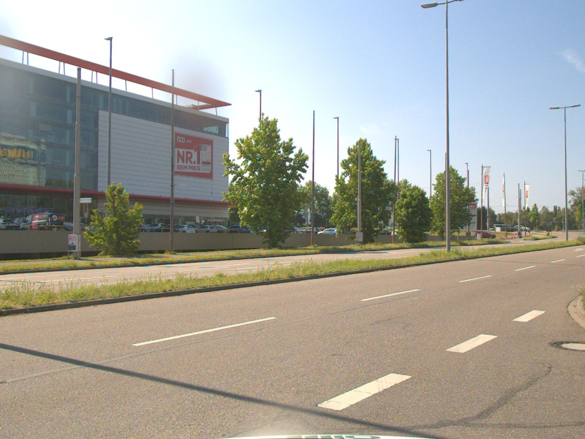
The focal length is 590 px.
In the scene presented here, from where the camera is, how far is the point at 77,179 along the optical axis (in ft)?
104

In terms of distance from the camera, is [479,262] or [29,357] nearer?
[29,357]

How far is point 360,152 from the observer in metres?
60.5

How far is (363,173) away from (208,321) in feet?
163

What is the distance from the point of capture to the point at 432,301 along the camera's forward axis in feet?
41.2

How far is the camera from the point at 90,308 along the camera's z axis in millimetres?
11082

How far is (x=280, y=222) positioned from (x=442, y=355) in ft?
134

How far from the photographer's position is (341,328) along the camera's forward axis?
925cm

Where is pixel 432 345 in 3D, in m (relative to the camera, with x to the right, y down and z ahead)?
(1.88, 1.61, 7.93)

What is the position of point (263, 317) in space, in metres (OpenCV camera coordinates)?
(-0.51, 1.61, 10.16)

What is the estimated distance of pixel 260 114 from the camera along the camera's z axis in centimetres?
5601

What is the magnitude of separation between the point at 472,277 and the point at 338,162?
164 feet

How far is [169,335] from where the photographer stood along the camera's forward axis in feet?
28.4

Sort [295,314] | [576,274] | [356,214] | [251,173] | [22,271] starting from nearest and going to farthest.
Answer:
1. [295,314]
2. [576,274]
3. [22,271]
4. [251,173]
5. [356,214]

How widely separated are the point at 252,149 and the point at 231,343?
39.7 metres

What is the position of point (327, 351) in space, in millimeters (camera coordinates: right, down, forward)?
(441, 1595, 7531)

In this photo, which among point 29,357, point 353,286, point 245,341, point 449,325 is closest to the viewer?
point 29,357

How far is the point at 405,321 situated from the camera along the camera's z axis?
10015 millimetres

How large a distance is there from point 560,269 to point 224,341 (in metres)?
18.4

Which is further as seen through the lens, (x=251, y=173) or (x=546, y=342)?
(x=251, y=173)

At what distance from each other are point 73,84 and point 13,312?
24274 millimetres

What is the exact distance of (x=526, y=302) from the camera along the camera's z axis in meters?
12.4

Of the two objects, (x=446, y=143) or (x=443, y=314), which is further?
(x=446, y=143)
